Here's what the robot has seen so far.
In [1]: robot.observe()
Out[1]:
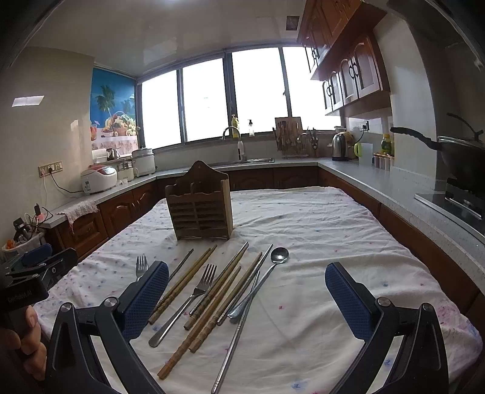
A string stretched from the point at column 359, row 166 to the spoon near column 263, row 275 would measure 110 cm.
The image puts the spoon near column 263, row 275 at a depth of 30 cm.
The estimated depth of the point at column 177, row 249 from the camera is 40 cm.
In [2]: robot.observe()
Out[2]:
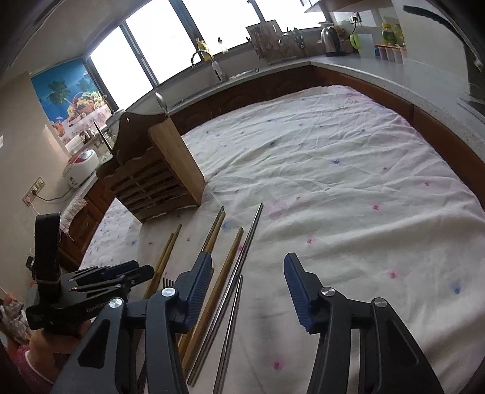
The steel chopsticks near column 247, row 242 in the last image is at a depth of 20 cm.
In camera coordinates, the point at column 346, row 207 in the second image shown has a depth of 18 cm.
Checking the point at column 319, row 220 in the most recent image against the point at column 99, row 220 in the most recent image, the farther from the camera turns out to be the point at column 99, row 220 in the most recent image.
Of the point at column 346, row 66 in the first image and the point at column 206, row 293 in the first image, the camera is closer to the point at column 206, row 293 in the first image.
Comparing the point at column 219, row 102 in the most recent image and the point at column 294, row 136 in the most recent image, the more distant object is the point at column 219, row 102 in the most recent image.
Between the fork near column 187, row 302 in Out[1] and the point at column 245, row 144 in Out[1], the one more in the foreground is the fork near column 187, row 302 in Out[1].
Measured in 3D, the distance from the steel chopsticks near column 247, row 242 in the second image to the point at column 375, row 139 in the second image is 25 cm.
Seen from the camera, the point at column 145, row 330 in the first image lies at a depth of 19 cm.
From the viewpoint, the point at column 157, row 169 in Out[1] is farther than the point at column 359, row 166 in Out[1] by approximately 119 cm.
